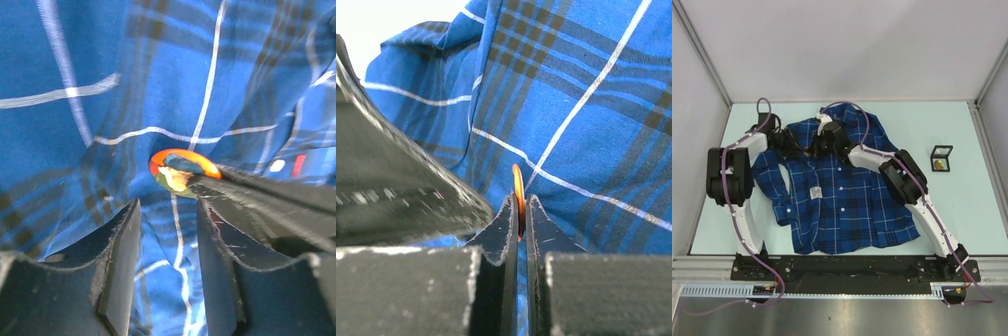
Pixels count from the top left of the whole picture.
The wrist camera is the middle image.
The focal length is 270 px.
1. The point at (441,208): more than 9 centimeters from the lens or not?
Yes
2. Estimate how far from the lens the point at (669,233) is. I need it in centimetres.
Around 11.4 centimeters
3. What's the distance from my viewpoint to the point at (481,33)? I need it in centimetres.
Around 17.8 centimeters
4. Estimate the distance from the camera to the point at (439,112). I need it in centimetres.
Around 20.2 centimeters
